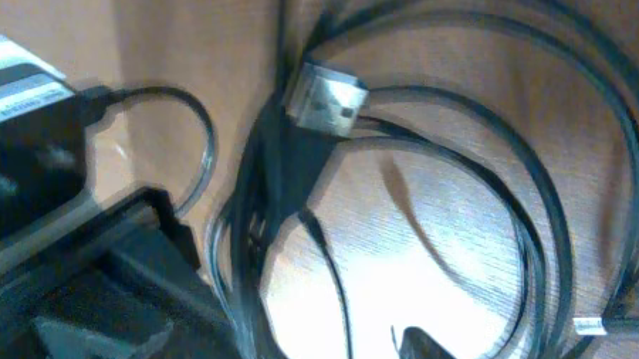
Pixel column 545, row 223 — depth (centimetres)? Approx. 17.1 cm
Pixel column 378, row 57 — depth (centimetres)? Approx. 23.1 cm
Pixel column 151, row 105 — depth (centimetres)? Approx. 61.9 cm
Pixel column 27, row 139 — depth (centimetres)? Approx. 12.2 cm
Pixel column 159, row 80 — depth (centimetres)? Approx. 56.7 cm
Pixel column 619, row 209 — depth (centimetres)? Approx. 15.0 cm
